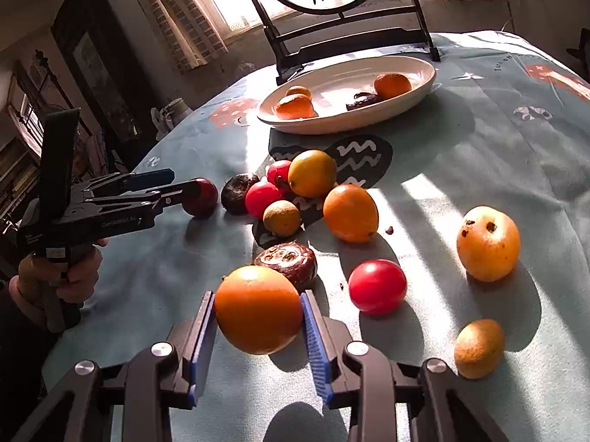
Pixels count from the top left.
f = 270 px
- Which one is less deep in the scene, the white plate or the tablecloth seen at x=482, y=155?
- The tablecloth.
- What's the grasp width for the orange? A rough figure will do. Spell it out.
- Four centimetres.
